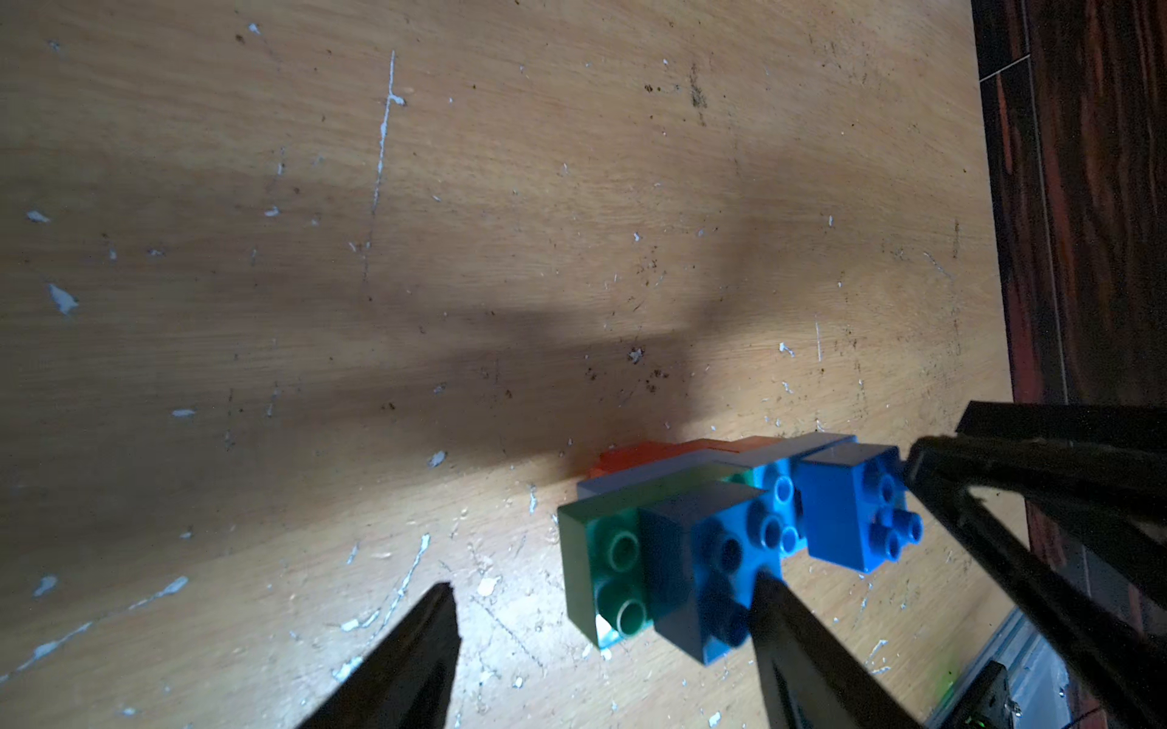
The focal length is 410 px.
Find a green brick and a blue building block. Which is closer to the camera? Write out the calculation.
Green brick: at (605, 588), depth ≈ 9.9 cm
Blue building block: at (860, 525), depth ≈ 12.5 cm
Depths: 9.9 < 12.5
Closer: green brick
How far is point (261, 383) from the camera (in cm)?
13.0
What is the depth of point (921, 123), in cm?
40.5
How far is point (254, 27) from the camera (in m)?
0.13
